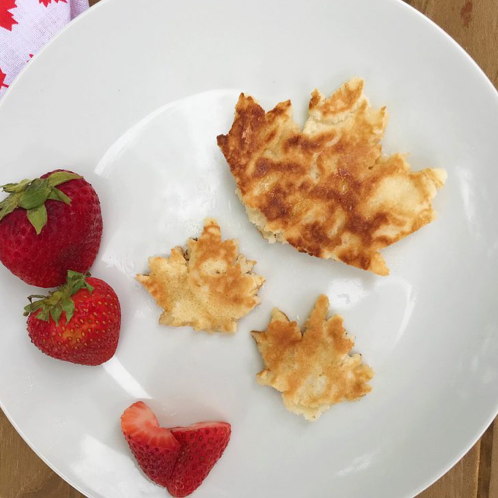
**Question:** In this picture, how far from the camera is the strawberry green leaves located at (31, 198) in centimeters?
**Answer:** The estimated depth of the strawberry green leaves located at (31, 198) from the camera is 29.6 centimeters.

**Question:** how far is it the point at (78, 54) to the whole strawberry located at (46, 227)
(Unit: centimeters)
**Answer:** distance from the point at (78, 54) to the whole strawberry located at (46, 227) is roughly 7.5 centimeters

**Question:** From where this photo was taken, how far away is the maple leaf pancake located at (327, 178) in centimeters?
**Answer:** From the viewpoint of this photo, the maple leaf pancake located at (327, 178) is 31.7 centimeters away.

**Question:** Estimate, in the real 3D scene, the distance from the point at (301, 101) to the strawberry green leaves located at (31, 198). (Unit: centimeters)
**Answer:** The direct distance between the point at (301, 101) and the strawberry green leaves located at (31, 198) works out to 11.5 centimeters.

